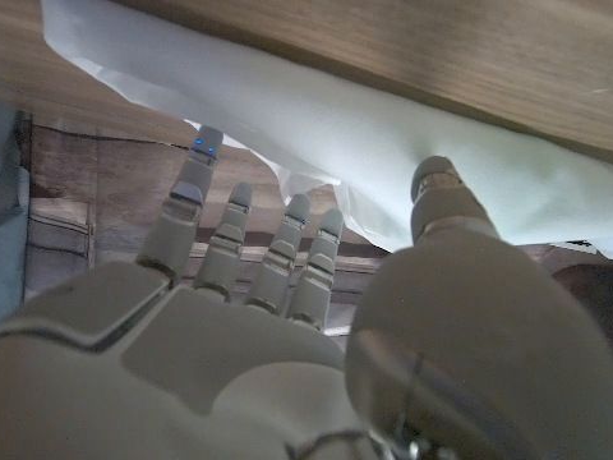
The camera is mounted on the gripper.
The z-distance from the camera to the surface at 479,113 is 15.5 centimetres.
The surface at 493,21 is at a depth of 9.2 centimetres.
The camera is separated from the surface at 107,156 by 62.1 centimetres.
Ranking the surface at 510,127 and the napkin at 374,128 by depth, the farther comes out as the surface at 510,127.
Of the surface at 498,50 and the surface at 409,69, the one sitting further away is the surface at 409,69.
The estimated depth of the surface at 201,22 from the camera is 11.0 centimetres.
